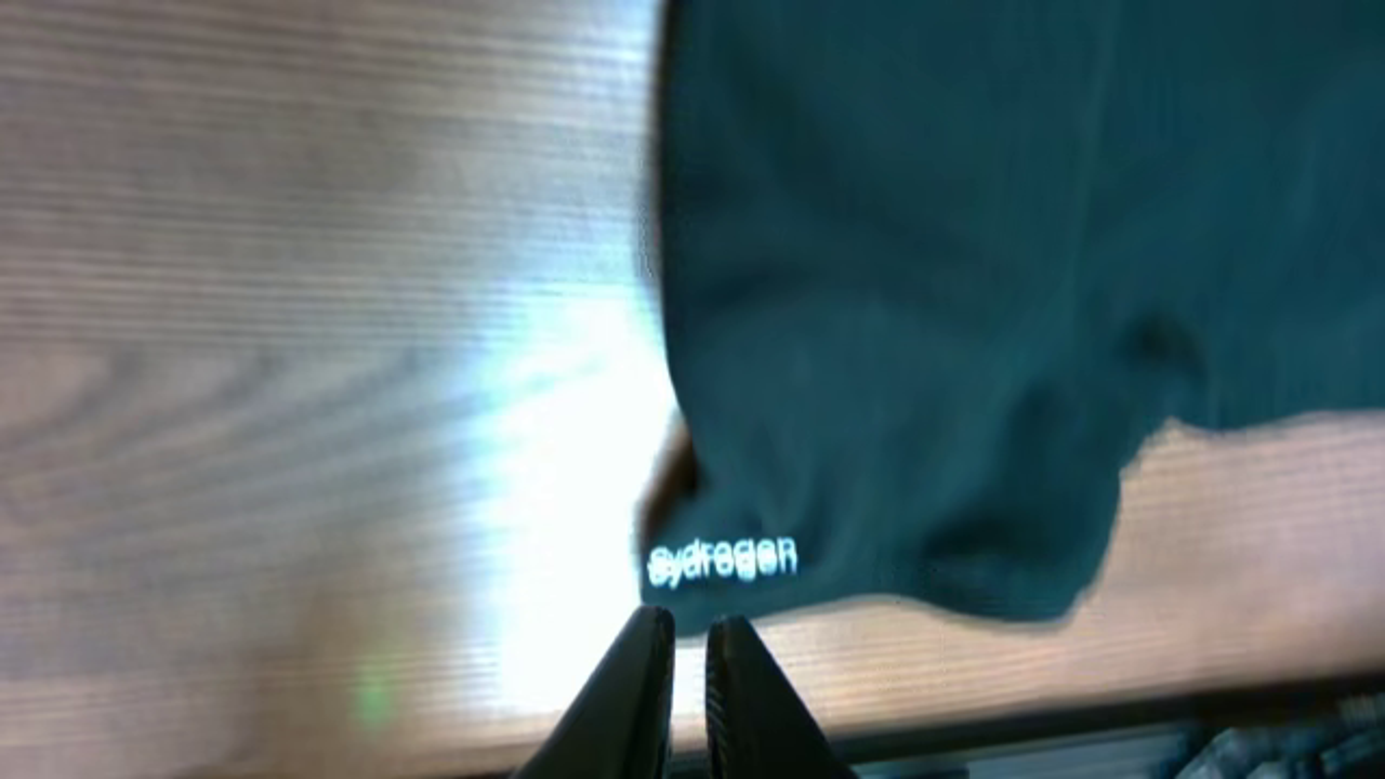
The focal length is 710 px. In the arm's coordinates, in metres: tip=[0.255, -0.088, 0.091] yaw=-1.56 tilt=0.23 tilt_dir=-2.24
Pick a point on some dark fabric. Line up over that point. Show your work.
Dark fabric: at (1022, 215)
Spot straight below the gripper: (620, 300)
Gap right in the picture ~ 0.107 m
Gap up in the picture ~ 0.016 m
Picture right, in the arm's axes = (cos(yaw), sin(yaw)) = (cos(-1.56), sin(-1.56)) = (0.011, -1.000)
Picture up, in the arm's axes = (-sin(yaw), cos(yaw)) = (1.000, 0.011)
Move = gap right * picture right + gap up * picture up = 0.107 * (0.011, -1.000) + 0.016 * (1.000, 0.011) = (0.017, -0.107) m
Target = tip + move = (0.255, -0.088) + (0.017, -0.107) = (0.272, -0.195) m
Distance to move = sqrt(0.017**2 + (-0.107)**2) = 0.108 m
Lined up before the move (within 0.02 m)? 0.108 >= 0.02, so no
